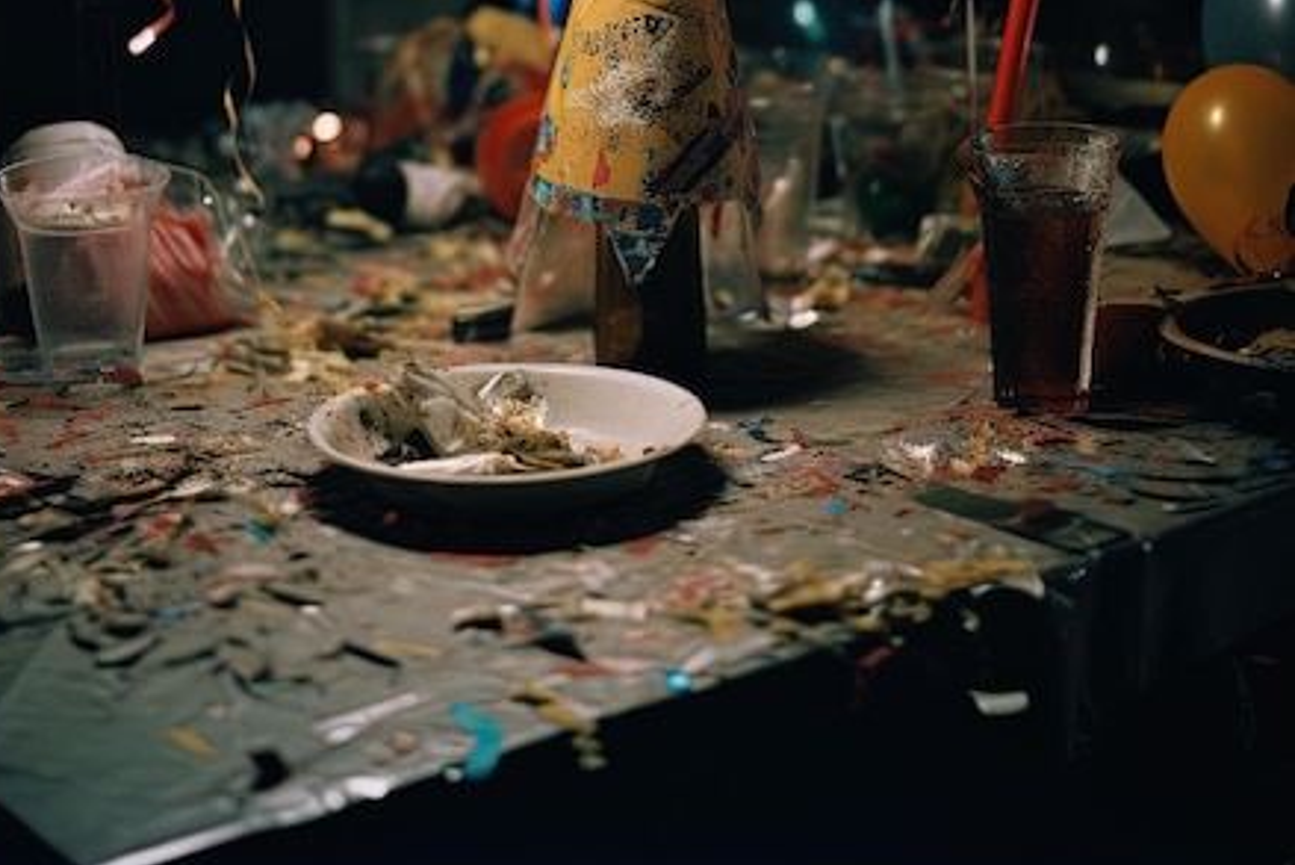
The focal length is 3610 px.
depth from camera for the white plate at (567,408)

Around 164.9 cm

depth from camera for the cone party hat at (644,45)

Around 169.5 cm

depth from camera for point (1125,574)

Around 151.2 cm

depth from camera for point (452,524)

Around 154.3 cm

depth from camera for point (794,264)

Around 196.2 cm

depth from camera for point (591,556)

Around 150.8 cm

